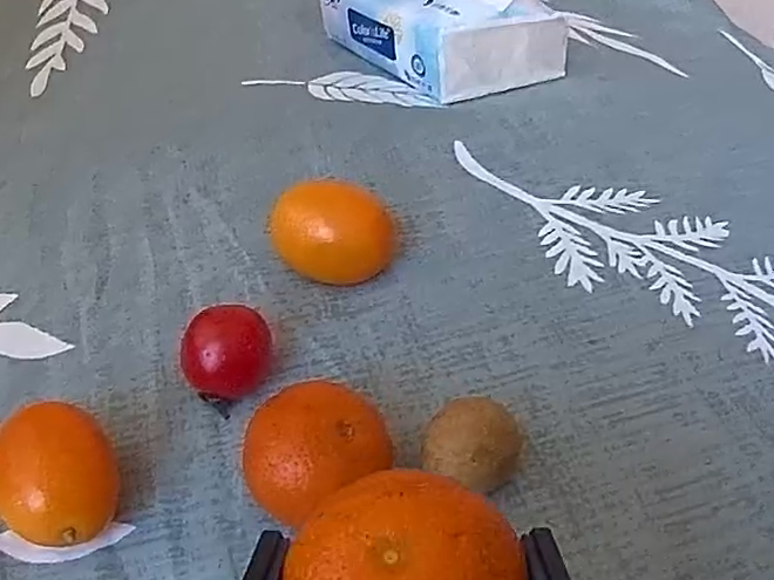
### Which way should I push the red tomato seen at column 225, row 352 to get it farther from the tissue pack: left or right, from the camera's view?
left

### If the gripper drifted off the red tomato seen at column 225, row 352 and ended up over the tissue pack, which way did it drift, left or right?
right

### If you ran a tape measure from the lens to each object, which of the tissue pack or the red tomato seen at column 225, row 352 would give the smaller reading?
the red tomato

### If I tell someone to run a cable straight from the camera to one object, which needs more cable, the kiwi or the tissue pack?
the tissue pack

